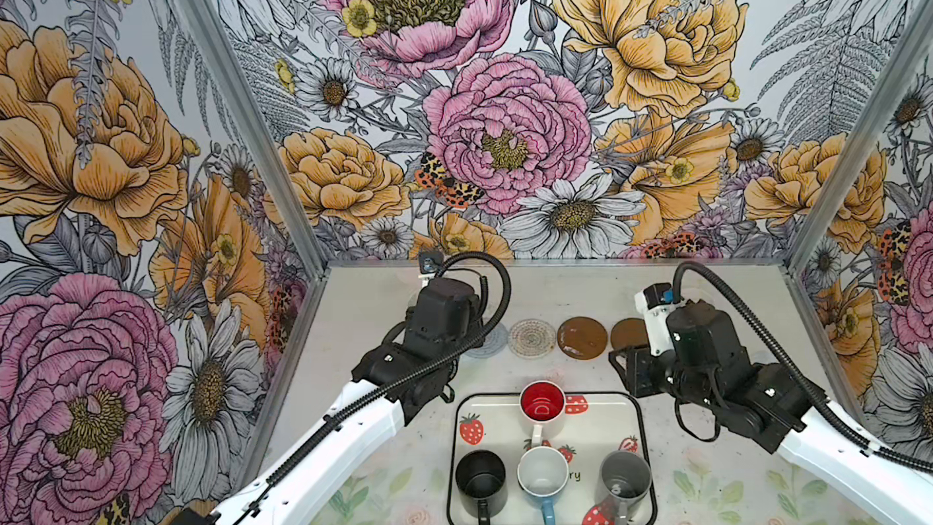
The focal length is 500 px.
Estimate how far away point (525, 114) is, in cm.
99.6
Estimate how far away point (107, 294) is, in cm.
66.5
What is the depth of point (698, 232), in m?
1.23
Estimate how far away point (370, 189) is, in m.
1.13
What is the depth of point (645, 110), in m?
0.99
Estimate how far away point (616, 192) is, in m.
1.13
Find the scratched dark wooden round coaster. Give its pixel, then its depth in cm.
(581, 337), 109.9 cm
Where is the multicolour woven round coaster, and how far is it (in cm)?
(530, 339), 109.4 cm
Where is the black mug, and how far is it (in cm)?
(483, 475), 87.9 cm
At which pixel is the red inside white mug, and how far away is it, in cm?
(542, 401), 95.7 cm
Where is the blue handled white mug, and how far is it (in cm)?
(543, 471), 86.0 cm
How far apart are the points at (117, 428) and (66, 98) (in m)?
0.42
